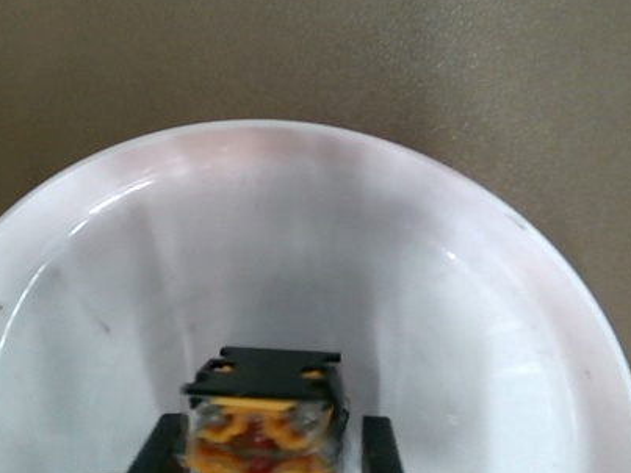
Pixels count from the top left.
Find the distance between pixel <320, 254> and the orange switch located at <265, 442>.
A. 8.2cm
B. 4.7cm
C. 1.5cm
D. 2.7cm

B

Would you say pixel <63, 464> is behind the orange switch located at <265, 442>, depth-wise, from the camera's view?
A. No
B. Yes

B

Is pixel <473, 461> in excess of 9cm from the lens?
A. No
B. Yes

B

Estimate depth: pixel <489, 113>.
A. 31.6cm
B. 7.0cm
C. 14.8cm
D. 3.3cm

C

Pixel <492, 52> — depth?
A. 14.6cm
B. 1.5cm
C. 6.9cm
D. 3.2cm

A

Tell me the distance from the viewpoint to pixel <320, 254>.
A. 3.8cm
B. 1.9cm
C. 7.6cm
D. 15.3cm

D

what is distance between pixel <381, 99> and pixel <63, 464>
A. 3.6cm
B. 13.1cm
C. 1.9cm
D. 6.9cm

B

